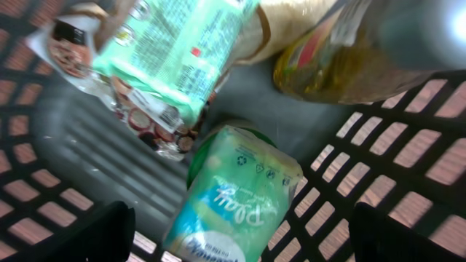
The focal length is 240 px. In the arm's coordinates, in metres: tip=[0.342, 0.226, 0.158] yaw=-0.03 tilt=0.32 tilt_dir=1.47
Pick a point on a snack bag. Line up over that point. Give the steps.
Snack bag: at (228, 219)
Going straight down, the gripper lands at: (230, 192)
Gap right in the image ~ -0.001 m
Gap up in the image ~ -0.015 m
Image right, in the arm's axes = (cos(yaw), sin(yaw)) = (cos(-0.03), sin(-0.03)) = (1.000, -0.030)
Image up, in the arm's axes = (-sin(yaw), cos(yaw)) = (0.030, 1.000)
Move = gap right * image right + gap up * image up = -0.001 * (1.000, -0.030) + (-0.015) * (0.030, 1.000) = (-0.001, -0.015) m
Target = tip + move = (0.342, 0.226) + (-0.001, -0.015) = (0.341, 0.211) m
Distance to move = sqrt((-0.001)**2 + (-0.015)**2) = 0.015 m
Lined up to begin with (within 0.02 m)? 0.015 < 0.02, so yes
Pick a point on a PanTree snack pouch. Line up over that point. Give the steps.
PanTree snack pouch: at (165, 53)
Going straight down, the gripper lands at: (230, 192)
Gap right in the image ~ -0.043 m
Gap up in the image ~ 0.077 m
Image right, in the arm's axes = (cos(yaw), sin(yaw)) = (cos(-0.03), sin(-0.03)) = (1.000, -0.030)
Image up, in the arm's axes = (-sin(yaw), cos(yaw)) = (0.030, 1.000)
Move = gap right * image right + gap up * image up = -0.043 * (1.000, -0.030) + 0.077 * (0.030, 1.000) = (-0.041, 0.078) m
Target = tip + move = (0.342, 0.226) + (-0.041, 0.078) = (0.301, 0.304) m
Distance to move = sqrt((-0.041)**2 + 0.078**2) = 0.088 m
Lined up to begin with (within 0.02 m)? 0.088 >= 0.02, so no
